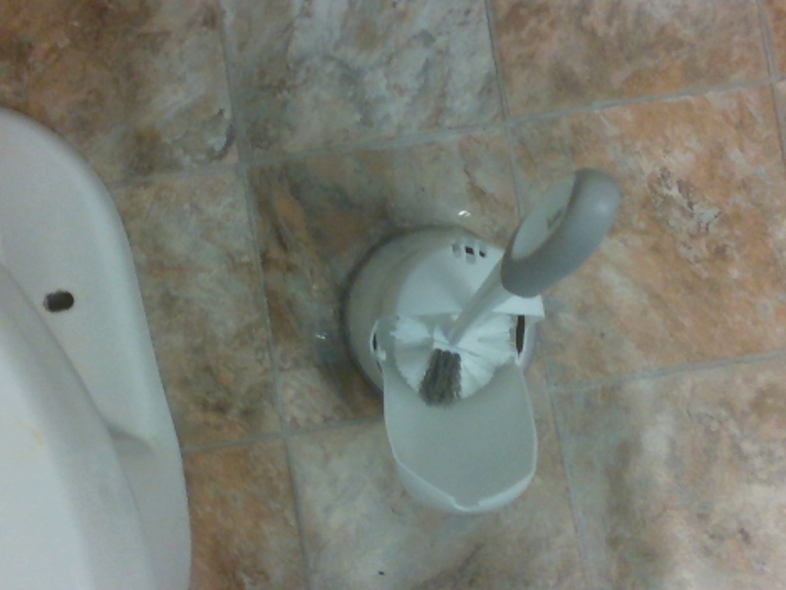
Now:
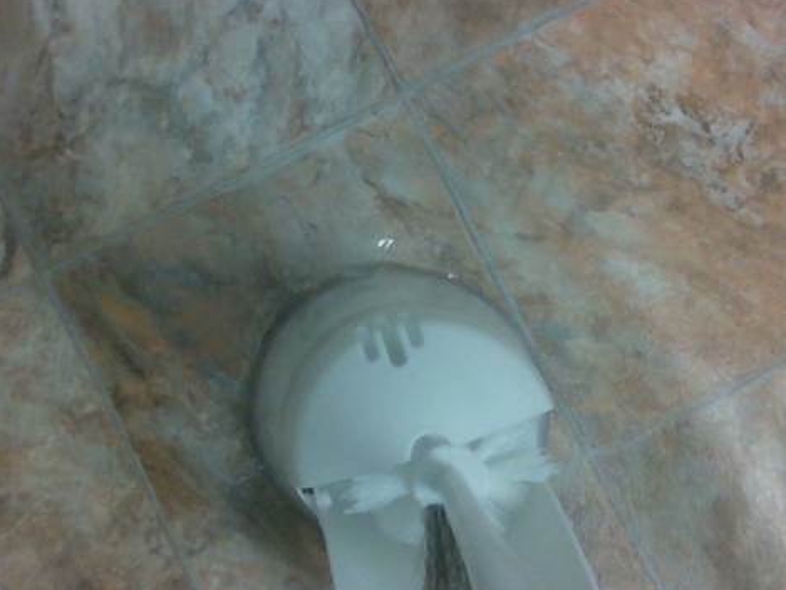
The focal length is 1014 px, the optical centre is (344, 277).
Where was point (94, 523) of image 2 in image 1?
[225, 332]
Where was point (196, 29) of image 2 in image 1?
[389, 41]
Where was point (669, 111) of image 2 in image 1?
[670, 187]
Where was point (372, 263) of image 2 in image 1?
[452, 224]
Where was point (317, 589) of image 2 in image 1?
[352, 419]
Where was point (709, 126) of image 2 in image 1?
[693, 205]
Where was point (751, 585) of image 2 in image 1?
[627, 501]
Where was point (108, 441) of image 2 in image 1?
[250, 282]
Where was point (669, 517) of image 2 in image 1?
[589, 442]
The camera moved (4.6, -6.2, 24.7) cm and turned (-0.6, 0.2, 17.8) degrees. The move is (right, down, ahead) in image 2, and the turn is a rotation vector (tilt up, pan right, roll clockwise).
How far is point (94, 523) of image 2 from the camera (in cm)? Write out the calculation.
Same point in image 1: (225, 332)
Lens distortion: small
With the camera's turn undone = (225, 332) rotated by (0.6, -0.2, -17.8) degrees = (242, 356)
Parallax in y = 356 - 523 = -167 px
Pixels from centre = 356 - 277 = 79 px
Depth = (focal length * move down - pixels from centre * move ahead) / parallax = (1014 * (-6.2) - 79 * 24.7) / (-167) = (-6286.8 - 1951.3) / (-167) = -8238.1 / (-167) = 49.3 cm
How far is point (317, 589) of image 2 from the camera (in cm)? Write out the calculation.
Same point in image 1: (352, 419)
Lens distortion: small
With the camera's turn undone = (352, 419) rotated by (0.6, -0.2, -17.8) degrees = (390, 400)
Parallax in y = 400 - 589 = -189 px
Pixels from centre = 400 - 277 = 123 px
Depth = (focal length * move down - pixels from centre * move ahead) / parallax = (1014 * (-6.2) - 123 * 24.7) / (-189) = (-6286.8 - 3038.1) / (-189) = -9324.9 / (-189) = 49.3 cm
